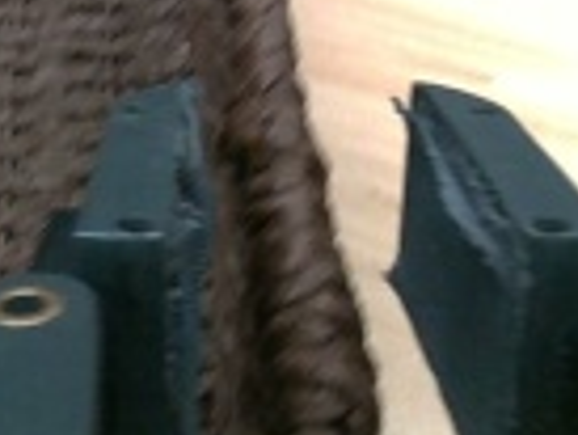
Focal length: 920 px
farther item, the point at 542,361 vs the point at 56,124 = The point at 56,124
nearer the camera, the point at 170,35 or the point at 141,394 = The point at 141,394
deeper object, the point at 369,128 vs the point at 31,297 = The point at 369,128
